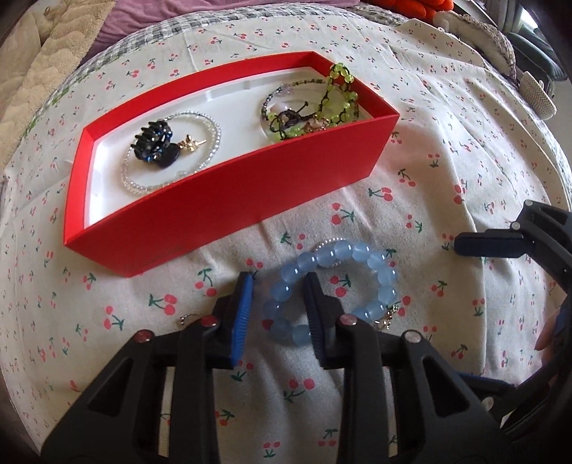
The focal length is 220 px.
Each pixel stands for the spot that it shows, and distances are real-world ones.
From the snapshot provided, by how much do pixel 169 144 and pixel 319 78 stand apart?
0.370ft

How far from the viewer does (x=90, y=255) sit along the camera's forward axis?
0.08m

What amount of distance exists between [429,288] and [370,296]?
4.2cm

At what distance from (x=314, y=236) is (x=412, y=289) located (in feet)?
0.23

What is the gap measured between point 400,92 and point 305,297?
253 millimetres

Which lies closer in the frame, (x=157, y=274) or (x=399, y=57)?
(x=157, y=274)

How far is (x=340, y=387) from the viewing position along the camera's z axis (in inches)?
3.50

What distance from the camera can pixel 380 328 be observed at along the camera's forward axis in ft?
0.34

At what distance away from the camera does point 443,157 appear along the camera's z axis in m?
0.13

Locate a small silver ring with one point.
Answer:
(188, 317)

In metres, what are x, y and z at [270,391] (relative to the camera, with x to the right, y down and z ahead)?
(-0.003, 0.085, 0.089)

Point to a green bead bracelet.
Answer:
(336,96)

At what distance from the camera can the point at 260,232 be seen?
0.13 metres

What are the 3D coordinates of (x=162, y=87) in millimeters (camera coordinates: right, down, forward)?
(-74, -89, 108)

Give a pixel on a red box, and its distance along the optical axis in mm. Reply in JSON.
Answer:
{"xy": [228, 199], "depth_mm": 97}

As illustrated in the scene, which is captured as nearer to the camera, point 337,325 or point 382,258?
point 337,325

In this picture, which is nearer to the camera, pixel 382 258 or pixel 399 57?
pixel 382 258

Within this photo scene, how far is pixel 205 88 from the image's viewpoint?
124 millimetres

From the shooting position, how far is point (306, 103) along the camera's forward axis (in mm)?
125

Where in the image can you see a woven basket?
(538, 95)

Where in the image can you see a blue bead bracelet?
(361, 271)

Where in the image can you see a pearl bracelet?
[200, 121]

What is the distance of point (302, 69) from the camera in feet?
0.45
